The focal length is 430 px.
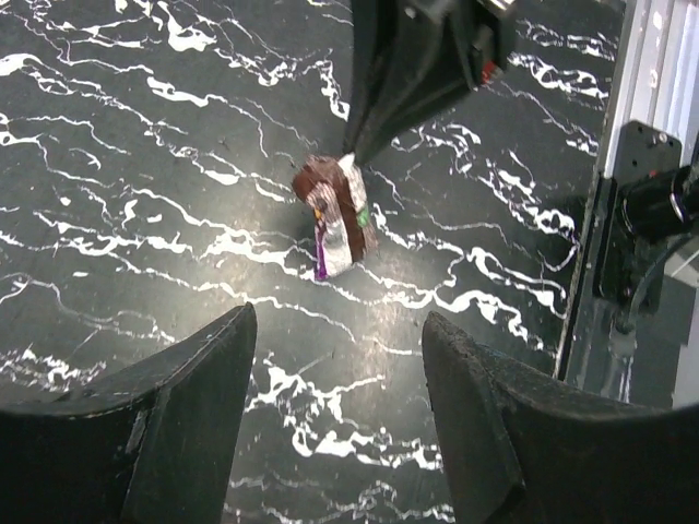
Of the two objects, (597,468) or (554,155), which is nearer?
(597,468)

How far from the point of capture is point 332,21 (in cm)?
40.4

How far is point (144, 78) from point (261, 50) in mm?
104

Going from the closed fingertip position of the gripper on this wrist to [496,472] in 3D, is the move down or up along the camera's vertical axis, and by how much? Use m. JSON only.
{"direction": "down", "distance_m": 0.018}

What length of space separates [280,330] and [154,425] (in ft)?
0.916

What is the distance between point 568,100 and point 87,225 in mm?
473

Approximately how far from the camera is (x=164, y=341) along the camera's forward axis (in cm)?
33.0

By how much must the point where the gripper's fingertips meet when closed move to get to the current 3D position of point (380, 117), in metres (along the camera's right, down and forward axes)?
(0.023, -0.098, 0.081)

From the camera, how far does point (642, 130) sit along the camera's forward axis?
452 millimetres

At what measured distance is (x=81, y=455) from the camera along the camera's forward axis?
53 mm

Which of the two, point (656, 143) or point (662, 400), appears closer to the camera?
point (662, 400)

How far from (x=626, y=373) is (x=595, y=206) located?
0.166 metres

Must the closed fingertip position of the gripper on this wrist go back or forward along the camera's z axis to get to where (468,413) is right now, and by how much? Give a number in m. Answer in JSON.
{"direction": "back", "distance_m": 0.056}

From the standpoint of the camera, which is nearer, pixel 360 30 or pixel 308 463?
pixel 360 30

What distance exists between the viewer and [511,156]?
420 millimetres

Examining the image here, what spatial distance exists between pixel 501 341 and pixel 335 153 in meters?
0.226

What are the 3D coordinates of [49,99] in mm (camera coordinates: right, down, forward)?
(-235, -133, 341)

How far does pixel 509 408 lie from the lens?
0.071 m

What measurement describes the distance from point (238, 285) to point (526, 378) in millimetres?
289

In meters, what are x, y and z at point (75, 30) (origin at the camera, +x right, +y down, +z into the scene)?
(-0.222, -0.196, 0.354)

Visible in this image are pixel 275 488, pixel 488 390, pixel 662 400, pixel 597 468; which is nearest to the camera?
pixel 597 468

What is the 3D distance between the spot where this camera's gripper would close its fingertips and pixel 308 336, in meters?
0.209

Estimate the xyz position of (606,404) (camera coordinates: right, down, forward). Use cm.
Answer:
(4.3, 2.3, 6.9)

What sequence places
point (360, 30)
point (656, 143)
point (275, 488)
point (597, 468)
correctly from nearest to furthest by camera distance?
1. point (597, 468)
2. point (360, 30)
3. point (275, 488)
4. point (656, 143)

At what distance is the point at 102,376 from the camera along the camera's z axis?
0.318 meters

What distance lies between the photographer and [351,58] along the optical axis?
40.1 cm

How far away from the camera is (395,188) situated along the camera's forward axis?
0.390m
